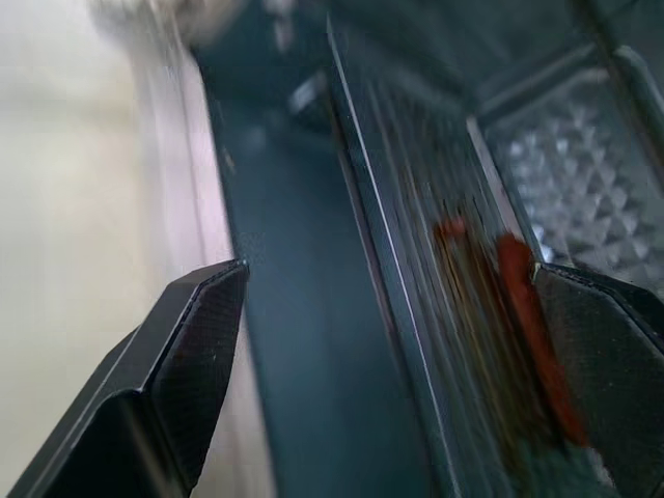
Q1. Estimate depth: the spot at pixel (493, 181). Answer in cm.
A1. approx. 24.6 cm

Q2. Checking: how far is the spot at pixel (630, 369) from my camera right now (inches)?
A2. approx. 2.7 in

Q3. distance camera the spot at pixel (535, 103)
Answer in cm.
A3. approx. 23.9 cm

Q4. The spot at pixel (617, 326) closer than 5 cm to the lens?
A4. no

